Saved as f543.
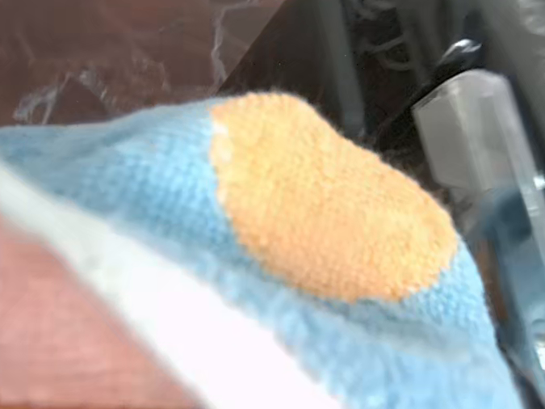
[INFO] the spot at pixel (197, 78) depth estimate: 0.403 metres.
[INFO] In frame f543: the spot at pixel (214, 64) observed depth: 0.416 metres.
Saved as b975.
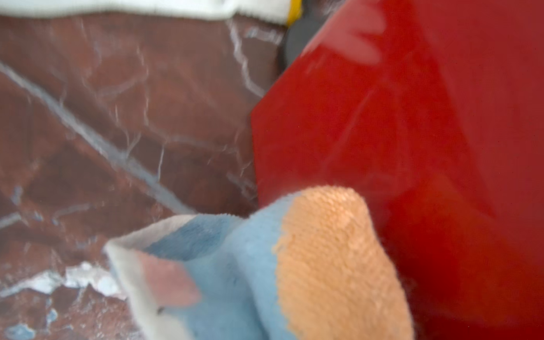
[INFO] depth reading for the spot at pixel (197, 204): 0.176 metres.
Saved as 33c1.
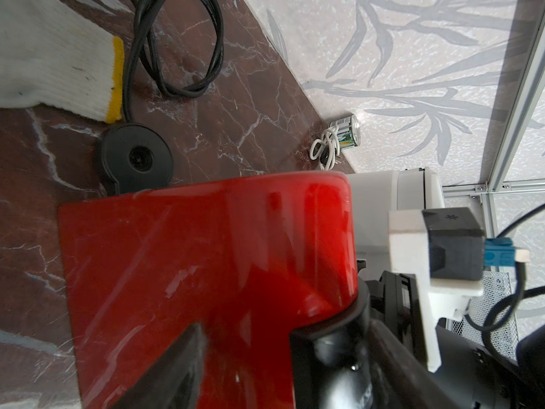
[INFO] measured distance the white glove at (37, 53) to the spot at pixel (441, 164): 0.887 metres.
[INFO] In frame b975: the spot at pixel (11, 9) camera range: 0.158 metres.
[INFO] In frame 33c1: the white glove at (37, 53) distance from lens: 0.166 metres.
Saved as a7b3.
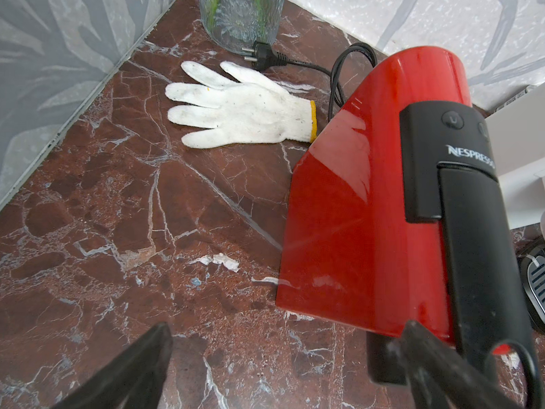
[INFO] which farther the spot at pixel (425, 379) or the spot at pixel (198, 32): The spot at pixel (198, 32).
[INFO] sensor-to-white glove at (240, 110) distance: 0.328 metres.
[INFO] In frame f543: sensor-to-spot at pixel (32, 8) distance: 0.363 metres.
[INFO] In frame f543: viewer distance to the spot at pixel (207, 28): 0.428 metres.
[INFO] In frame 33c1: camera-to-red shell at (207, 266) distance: 0.097 metres.
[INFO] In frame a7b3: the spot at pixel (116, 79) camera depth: 0.310 metres.
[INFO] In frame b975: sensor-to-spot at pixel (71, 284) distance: 0.155 metres.
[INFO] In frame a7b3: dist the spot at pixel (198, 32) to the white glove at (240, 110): 0.148 metres.
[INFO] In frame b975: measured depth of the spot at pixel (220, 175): 0.182 metres.
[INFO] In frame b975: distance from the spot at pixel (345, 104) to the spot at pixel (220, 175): 0.110 metres.
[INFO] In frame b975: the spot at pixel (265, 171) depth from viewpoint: 0.168 metres.
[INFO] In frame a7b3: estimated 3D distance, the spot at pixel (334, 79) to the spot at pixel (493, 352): 0.345 metres.
